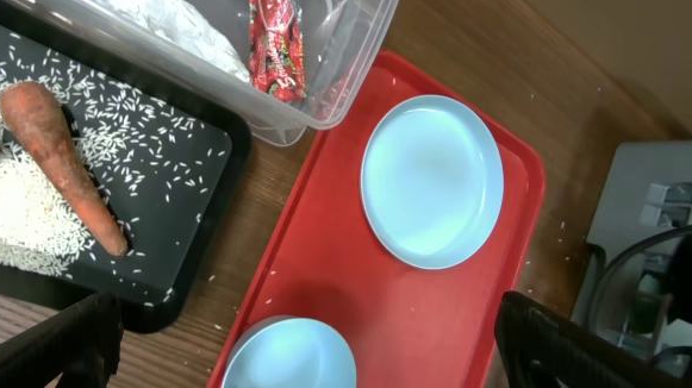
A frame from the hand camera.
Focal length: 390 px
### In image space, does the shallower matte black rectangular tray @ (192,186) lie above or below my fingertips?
above

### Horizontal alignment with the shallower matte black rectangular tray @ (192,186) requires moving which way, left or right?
left

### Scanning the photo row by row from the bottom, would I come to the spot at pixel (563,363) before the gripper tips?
yes

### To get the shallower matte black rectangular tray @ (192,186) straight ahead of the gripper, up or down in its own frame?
down

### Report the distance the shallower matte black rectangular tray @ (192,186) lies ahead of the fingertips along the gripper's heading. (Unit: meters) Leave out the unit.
0.231

